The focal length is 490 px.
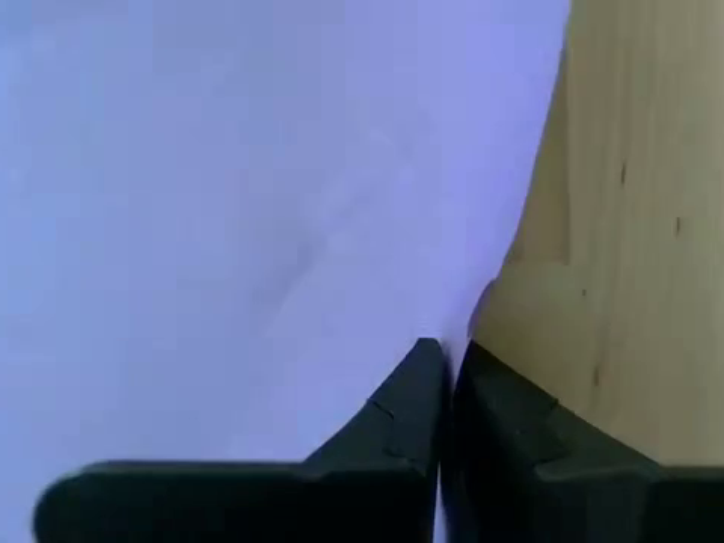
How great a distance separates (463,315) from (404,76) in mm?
70

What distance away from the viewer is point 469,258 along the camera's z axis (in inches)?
5.35

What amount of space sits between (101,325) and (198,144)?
0.060 metres

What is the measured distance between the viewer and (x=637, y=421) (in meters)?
0.130

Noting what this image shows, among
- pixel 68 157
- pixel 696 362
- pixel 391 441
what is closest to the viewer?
pixel 391 441

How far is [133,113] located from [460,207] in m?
0.100

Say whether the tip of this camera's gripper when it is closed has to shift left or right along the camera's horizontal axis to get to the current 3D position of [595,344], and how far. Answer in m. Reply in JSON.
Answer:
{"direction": "right", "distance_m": 0.047}

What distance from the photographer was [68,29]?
0.502 ft

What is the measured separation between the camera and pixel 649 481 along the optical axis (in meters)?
0.034

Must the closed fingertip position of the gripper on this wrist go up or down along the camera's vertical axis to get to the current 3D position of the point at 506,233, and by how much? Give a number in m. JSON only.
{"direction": "up", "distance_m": 0.031}

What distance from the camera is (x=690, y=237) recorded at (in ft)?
0.423

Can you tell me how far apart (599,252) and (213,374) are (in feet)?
0.378

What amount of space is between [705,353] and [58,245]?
7.46 inches

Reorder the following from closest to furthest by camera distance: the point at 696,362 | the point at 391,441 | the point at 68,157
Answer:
1. the point at 391,441
2. the point at 696,362
3. the point at 68,157

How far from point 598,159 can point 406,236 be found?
2.29 inches

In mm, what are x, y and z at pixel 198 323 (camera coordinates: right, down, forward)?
(-47, 15, 144)

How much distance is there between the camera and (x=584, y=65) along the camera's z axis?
134 millimetres

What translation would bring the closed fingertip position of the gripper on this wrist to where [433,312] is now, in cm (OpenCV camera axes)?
(0.2, -0.8, 2.8)

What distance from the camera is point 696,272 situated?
0.422 ft

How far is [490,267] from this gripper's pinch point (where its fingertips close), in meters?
0.039

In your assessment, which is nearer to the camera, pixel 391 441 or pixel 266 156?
pixel 391 441

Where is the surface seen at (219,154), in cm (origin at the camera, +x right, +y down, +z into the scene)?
(-4.1, -3.4, 14.5)

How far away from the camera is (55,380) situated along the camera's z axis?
0.150 m

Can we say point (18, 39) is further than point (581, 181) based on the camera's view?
Yes

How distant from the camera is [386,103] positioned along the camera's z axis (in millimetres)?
139

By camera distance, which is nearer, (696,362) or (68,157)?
(696,362)

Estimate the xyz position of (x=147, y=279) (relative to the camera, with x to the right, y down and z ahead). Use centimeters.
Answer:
(-6.2, 0.2, 14.7)
